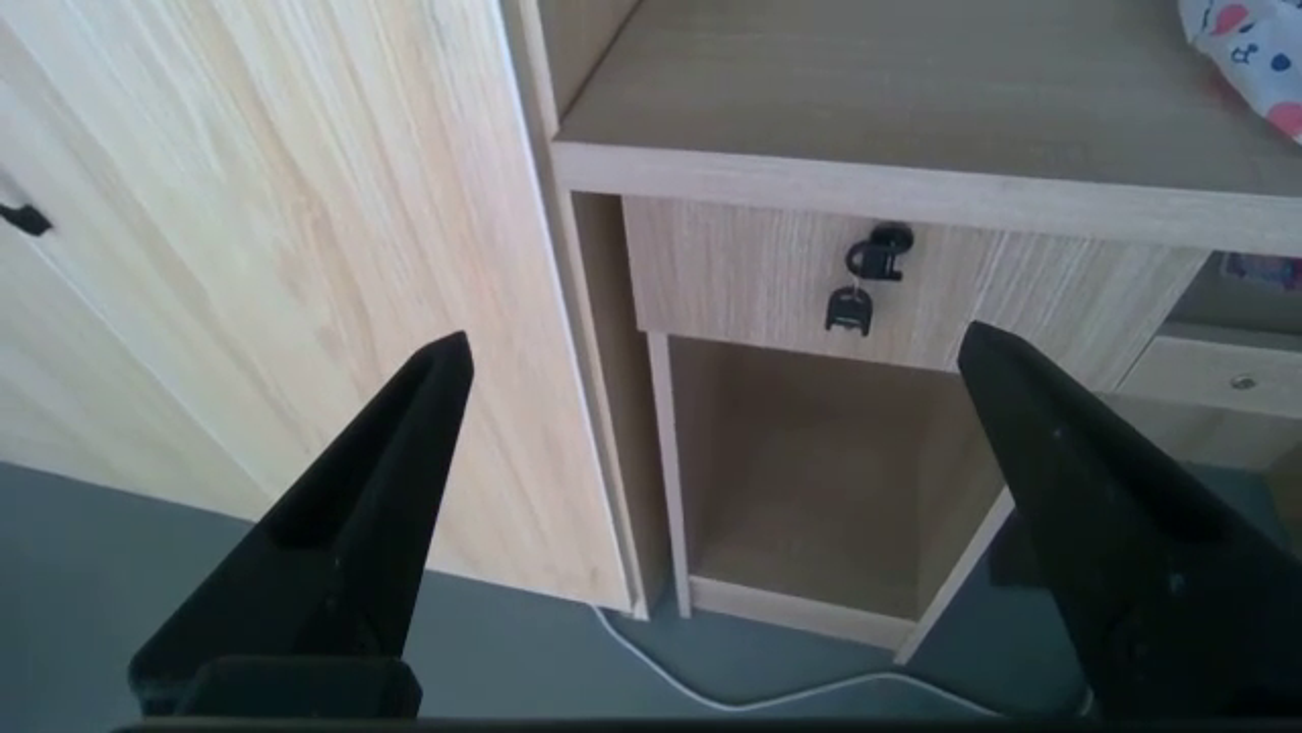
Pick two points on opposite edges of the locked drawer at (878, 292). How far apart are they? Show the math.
Physical span: about 28.3 cm
Edge pixels: (630, 268), (1161, 320)
Span in pixels = sqrt((1161 - 630)^2 + (320 - 268)^2) = 534 px
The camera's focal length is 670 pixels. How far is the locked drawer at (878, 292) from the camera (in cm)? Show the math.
Distance = focal length * physical span / span in pixels = 670 * 28.3 / 534 = 35.5 cm
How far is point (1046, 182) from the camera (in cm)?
28.8
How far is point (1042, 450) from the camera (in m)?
0.103
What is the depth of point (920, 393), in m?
0.857
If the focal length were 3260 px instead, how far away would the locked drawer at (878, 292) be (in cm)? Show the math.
Distance = focal length * physical span / span in pixels = 3260 * 28.3 / 534 = 172.8 cm
